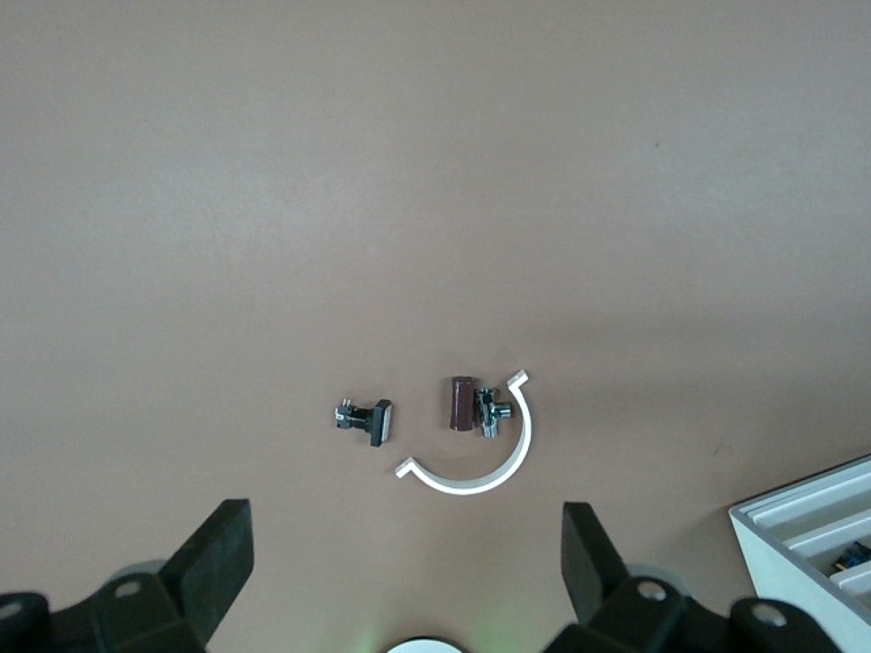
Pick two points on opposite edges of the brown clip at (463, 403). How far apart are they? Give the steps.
Physical span ≈ 6.4 cm
Endpoints: (462, 430), (464, 377)
Span in the image = √((464 - 462)² + (430 - 377)²) = 53 px
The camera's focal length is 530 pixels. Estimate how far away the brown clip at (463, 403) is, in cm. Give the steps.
Distance = focal length × physical span / span in the image = 530 × 6.4 / 53 = 64.0 cm
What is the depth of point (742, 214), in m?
0.619
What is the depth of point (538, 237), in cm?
61.9
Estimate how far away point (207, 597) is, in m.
0.123
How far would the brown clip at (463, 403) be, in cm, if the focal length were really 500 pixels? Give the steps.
Distance = focal length × physical span / span in the image = 500 × 6.4 / 53 = 60.4 cm
